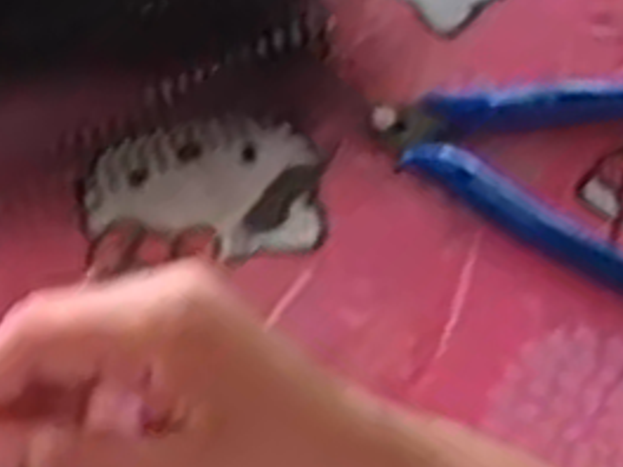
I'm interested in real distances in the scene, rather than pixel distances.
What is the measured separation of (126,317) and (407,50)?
0.762ft

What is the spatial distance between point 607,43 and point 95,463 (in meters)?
0.288

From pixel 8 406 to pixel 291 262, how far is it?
153mm

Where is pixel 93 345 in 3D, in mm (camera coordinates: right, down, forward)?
(-54, 28, 407)

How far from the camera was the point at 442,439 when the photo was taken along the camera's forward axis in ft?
1.432

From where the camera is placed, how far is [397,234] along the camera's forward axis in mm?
557

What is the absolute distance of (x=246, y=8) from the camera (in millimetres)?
580

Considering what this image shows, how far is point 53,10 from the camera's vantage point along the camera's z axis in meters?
0.579

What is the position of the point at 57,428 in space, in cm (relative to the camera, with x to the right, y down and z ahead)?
(-6.3, 4.9, 40.9)

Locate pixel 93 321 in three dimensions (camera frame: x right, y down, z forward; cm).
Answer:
(-5.4, 2.2, 40.6)

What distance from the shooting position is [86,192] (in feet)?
1.832

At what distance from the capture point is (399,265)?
21.77 inches

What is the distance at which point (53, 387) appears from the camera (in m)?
0.414

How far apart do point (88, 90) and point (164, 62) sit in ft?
0.093

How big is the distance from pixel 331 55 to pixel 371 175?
0.164 feet

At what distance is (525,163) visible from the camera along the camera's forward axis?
1.865ft

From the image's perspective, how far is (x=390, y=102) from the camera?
58.8cm
